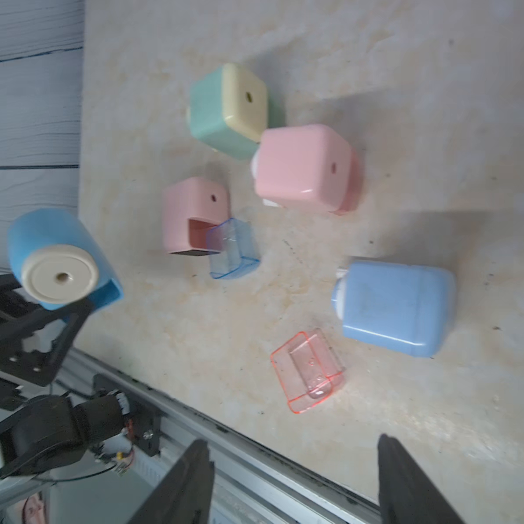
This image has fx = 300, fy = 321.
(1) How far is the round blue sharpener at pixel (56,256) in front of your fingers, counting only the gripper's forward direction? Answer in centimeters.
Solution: approximately 14.7 cm
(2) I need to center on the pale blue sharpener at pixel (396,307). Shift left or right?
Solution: right
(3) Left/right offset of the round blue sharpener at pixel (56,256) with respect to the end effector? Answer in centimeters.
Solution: left: 18.7 cm
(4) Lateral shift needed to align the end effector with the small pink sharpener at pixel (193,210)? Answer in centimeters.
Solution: left: 11.6 cm
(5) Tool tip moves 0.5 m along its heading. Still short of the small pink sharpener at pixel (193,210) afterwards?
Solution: no
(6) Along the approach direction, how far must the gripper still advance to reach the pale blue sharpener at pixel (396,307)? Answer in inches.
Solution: approximately 3.8 in
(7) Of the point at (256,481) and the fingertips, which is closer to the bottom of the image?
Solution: the point at (256,481)
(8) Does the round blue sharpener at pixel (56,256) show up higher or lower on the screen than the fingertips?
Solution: higher
